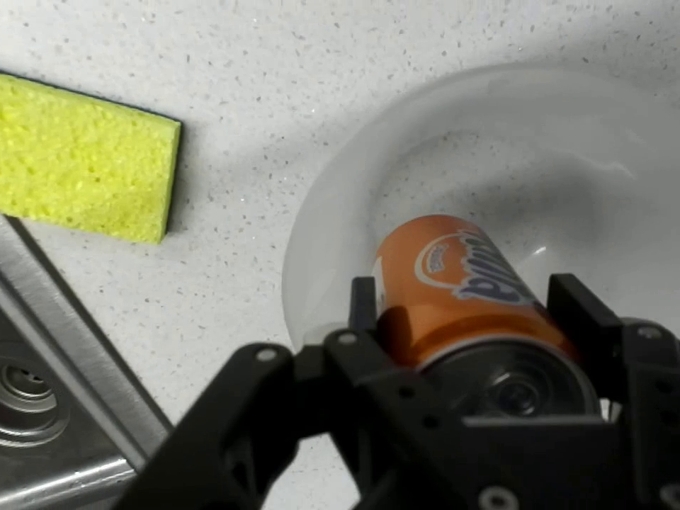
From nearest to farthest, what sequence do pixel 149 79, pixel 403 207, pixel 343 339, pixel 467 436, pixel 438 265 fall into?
pixel 467 436 < pixel 343 339 < pixel 438 265 < pixel 149 79 < pixel 403 207

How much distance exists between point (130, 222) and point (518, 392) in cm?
23.0

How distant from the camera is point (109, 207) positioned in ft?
0.93

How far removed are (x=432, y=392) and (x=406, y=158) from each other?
20.6cm

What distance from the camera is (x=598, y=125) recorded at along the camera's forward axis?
27.6 centimetres

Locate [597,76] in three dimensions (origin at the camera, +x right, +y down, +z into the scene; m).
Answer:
(0.137, -0.095, 0.270)

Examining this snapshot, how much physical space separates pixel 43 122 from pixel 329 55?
144mm

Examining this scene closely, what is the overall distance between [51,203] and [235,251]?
0.320 ft

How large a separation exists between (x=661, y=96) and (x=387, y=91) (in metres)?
0.15

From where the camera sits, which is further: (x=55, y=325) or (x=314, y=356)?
(x=55, y=325)

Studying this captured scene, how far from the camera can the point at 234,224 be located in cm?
30.8

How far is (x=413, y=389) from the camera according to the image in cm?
9.8

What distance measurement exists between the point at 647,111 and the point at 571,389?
0.22 meters

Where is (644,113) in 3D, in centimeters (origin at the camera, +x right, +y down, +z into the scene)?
(16.7, -7.7, 27.6)

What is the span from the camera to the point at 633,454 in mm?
77

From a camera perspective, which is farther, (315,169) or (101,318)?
(101,318)

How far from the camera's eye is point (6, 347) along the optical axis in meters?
0.47

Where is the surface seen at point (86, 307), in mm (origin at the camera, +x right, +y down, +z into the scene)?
(-157, 33, 332)

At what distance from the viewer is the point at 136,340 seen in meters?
0.34

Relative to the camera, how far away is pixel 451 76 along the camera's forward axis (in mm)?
271

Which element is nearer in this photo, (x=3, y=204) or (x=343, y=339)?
(x=343, y=339)

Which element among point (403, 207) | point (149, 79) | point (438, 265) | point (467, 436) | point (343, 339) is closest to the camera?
point (467, 436)

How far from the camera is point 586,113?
27.2 cm
